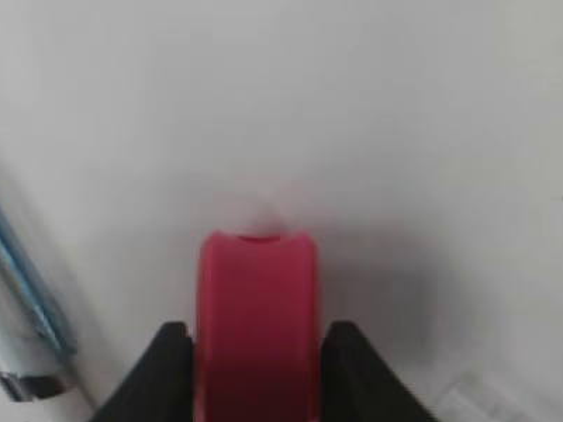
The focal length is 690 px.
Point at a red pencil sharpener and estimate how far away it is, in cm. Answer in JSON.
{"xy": [255, 359], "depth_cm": 10.4}
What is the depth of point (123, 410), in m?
0.088
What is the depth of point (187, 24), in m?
0.126
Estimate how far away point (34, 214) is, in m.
0.133
